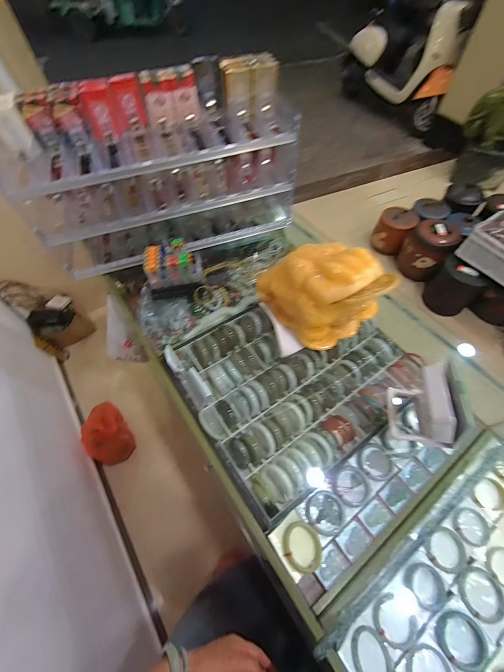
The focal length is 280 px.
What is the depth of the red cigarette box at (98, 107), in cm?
60.4
